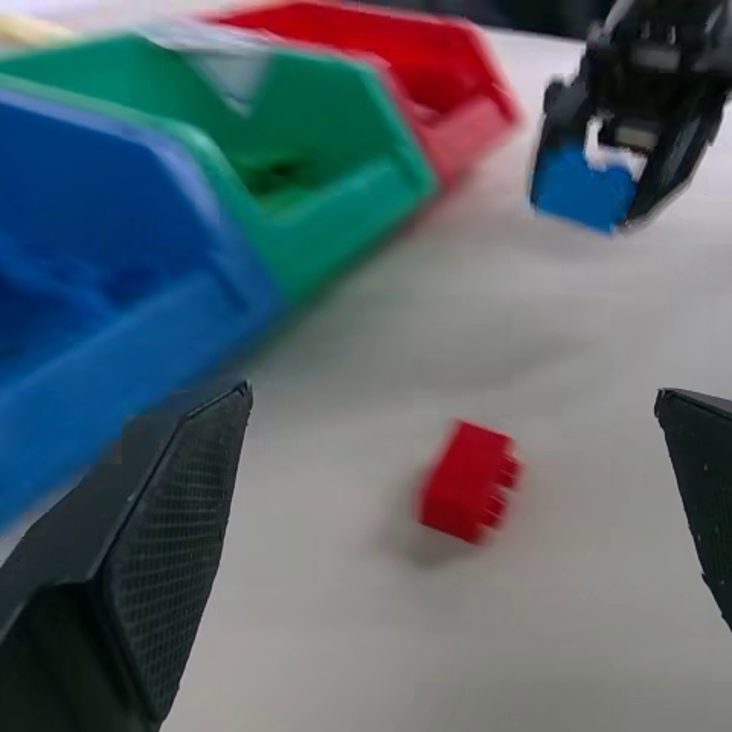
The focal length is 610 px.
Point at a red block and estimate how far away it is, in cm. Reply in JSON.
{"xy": [464, 494], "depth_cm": 17.7}
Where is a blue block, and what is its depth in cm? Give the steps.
Position in the image: (575, 191)
Opposite edges: (537, 171), (631, 203)
Size in the image = sqrt((631 - 537)^2 + (203 - 171)^2) = 99 px
Real size ≈ 3.9 cm
Depth = focal length * real size / size in the image = 610 * 3.9 / 99 = 24.0 cm
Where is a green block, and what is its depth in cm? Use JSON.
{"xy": [314, 160], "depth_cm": 32.7}
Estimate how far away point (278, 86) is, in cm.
31.2
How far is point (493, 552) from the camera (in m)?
0.18
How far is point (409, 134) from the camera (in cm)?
29.9
